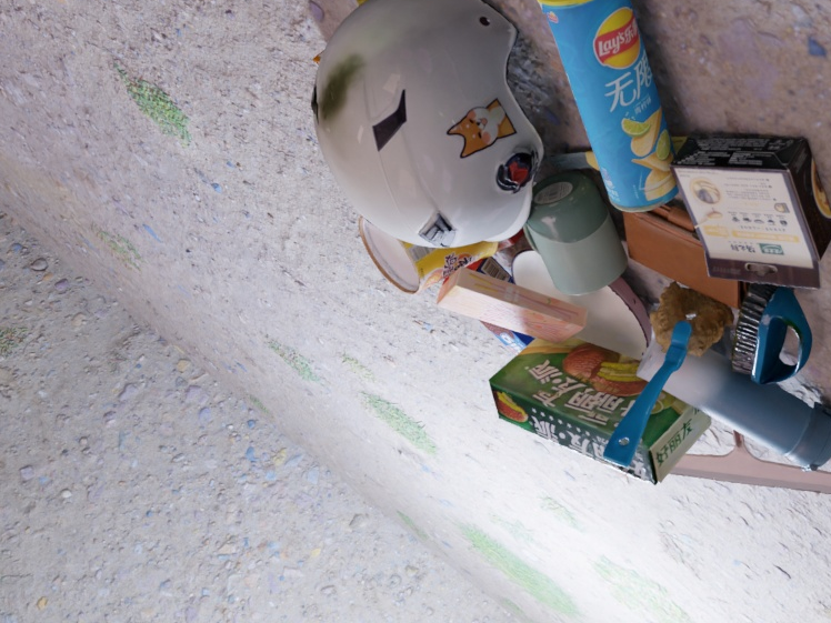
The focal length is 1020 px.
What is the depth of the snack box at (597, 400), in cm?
116.2
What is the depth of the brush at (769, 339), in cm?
99.2
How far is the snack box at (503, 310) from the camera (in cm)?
116.5
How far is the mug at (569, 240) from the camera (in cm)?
105.3
